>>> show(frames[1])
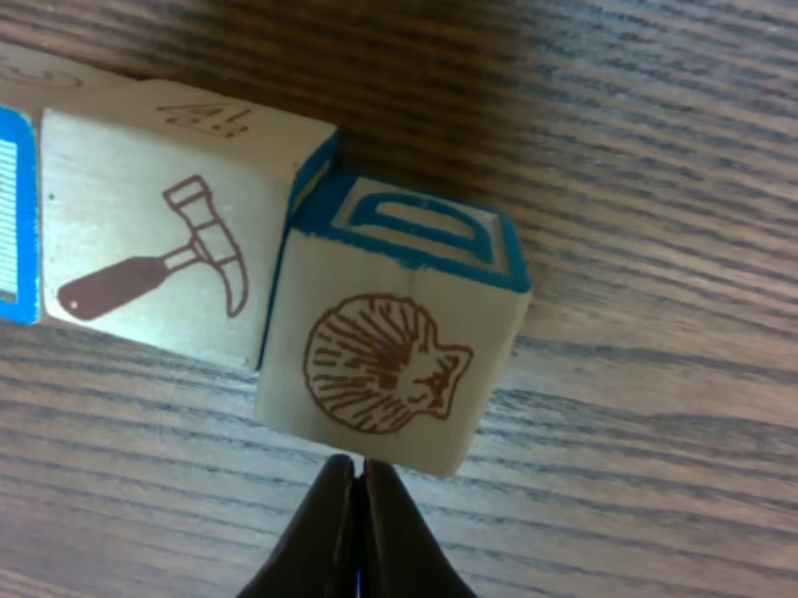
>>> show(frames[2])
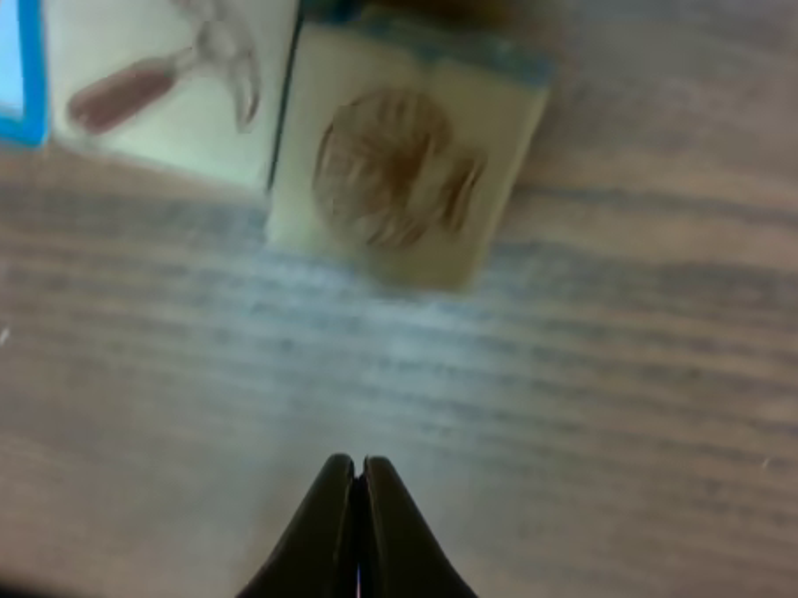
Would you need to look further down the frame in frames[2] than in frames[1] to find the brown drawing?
no
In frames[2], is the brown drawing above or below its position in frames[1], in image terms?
above
